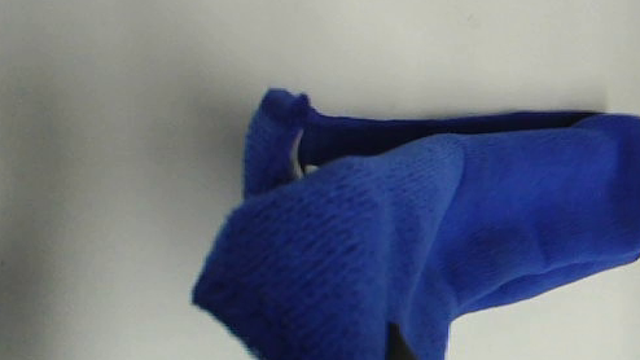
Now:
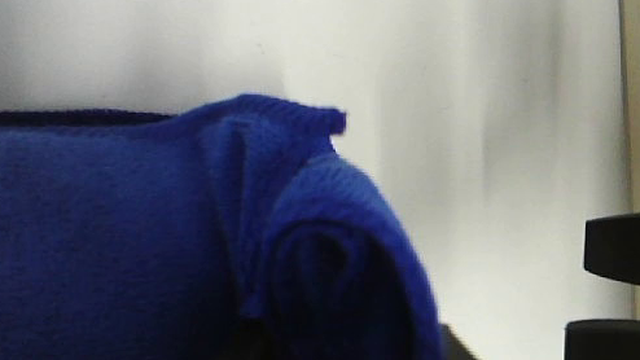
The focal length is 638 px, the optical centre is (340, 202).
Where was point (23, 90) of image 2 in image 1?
[478, 87]
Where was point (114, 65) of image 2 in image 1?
[516, 71]
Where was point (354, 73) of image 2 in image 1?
out of view
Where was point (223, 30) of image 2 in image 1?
[570, 46]
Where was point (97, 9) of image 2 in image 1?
[508, 41]
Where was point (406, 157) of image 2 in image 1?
out of view
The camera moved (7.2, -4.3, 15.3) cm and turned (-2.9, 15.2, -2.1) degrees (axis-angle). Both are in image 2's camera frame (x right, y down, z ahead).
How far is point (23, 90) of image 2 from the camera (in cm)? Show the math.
Same point in image 1: (478, 87)
Lens distortion: small
Corrected for the turn = (478, 87) rotated by (2.9, -15.2, 2.1) degrees = (312, 58)
Disparity in x = 312 - 23 = 289 px
Pixels from centre = 312 - 340 = -28 px
Depth = (focal length * move right - pixels from centre * move ahead) / disparity = (638 * 7.2 - (-28) * 15.3) / 289 = (4593.6 - (-428.4)) / 289 = 5022 / 289 = 17.4 cm
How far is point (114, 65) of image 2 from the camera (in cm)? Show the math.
Same point in image 1: (516, 71)
Lens distortion: small
Corrected for the turn = (516, 71) rotated by (2.9, -15.2, 2.1) degrees = (349, 46)
Disparity in x = 349 - 114 = 235 px
Pixels from centre = 349 - 340 = 9 px
Depth = (focal length * move right - pixels from centre * move ahead) / disparity = (638 * 7.2 - 9 * 15.3) / 235 = (4593.6 - 137.7) / 235 = 4455.9 / 235 = 19.0 cm
